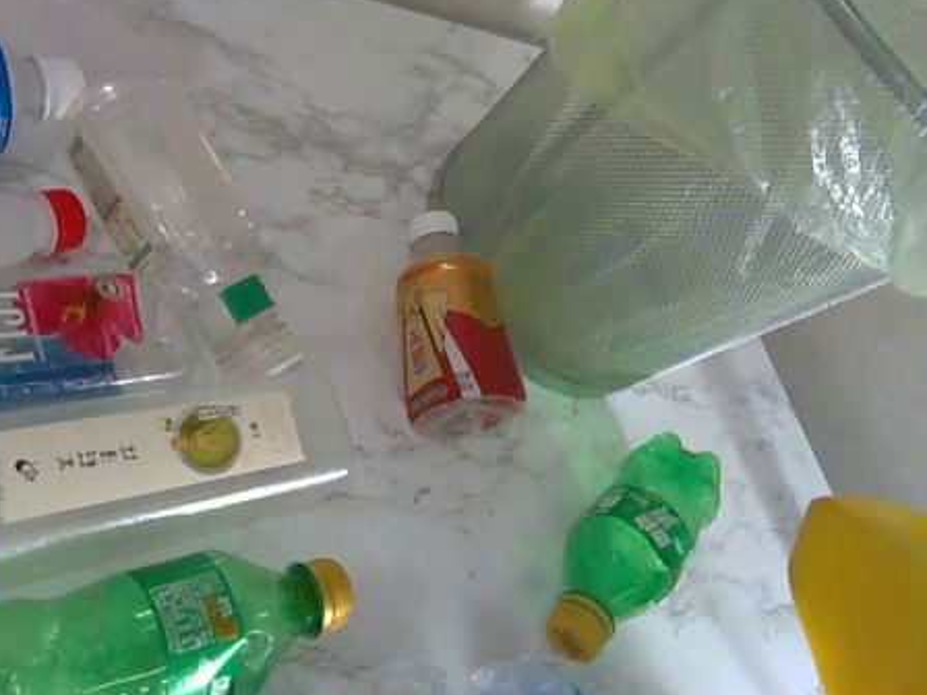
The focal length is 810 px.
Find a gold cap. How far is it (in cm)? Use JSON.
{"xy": [580, 625], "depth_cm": 41.5}
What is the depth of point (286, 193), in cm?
49.8
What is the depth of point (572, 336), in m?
0.492
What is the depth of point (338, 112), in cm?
56.0
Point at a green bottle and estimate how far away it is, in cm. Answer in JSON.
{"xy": [154, 652], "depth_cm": 28.1}
